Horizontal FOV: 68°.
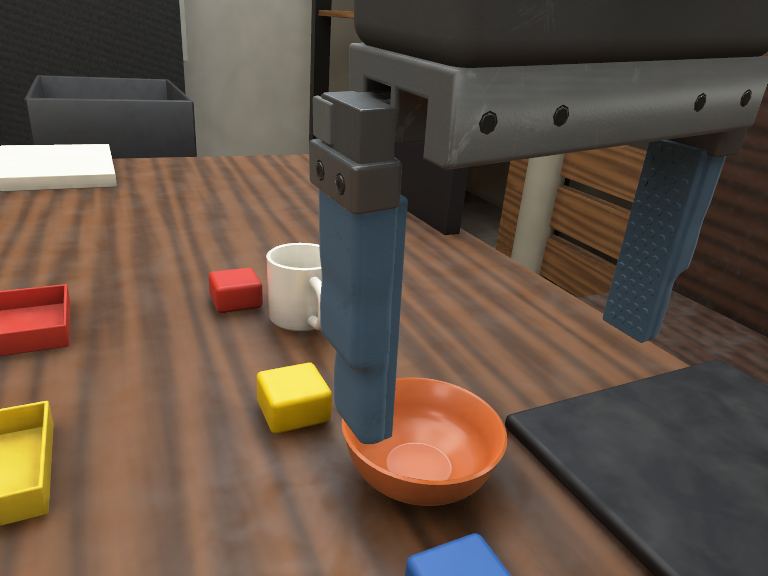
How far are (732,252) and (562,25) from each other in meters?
1.480

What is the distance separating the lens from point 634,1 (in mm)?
123

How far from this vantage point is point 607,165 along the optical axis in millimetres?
2303

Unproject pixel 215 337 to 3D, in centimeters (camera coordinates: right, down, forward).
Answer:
(-17.4, 5.1, 59.0)

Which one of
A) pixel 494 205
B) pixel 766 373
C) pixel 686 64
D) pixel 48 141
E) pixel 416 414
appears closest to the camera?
pixel 686 64

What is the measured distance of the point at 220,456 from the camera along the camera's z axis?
1.421ft

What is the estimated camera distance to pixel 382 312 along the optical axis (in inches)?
5.67

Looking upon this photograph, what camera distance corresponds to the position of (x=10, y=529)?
0.360m

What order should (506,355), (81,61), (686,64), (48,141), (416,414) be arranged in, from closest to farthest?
1. (686,64)
2. (416,414)
3. (506,355)
4. (48,141)
5. (81,61)

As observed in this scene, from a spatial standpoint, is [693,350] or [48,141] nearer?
[693,350]

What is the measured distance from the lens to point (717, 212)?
1.384 metres

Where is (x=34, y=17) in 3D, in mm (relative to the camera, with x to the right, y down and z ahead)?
(-1740, -1346, 2837)

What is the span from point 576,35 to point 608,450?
402 millimetres

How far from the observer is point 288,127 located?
153.03 inches

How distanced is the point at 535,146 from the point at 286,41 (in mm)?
3907

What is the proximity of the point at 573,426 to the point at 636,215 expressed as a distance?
0.309 meters

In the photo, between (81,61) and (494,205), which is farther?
(494,205)

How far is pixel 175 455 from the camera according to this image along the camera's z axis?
0.431 meters

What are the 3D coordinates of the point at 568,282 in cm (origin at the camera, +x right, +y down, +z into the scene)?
(83.6, -2.5, 258.2)

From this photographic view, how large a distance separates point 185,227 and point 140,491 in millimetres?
552

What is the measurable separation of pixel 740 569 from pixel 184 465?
14.92 inches

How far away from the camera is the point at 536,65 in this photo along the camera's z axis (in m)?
0.121

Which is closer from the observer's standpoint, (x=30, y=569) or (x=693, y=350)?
(x=30, y=569)
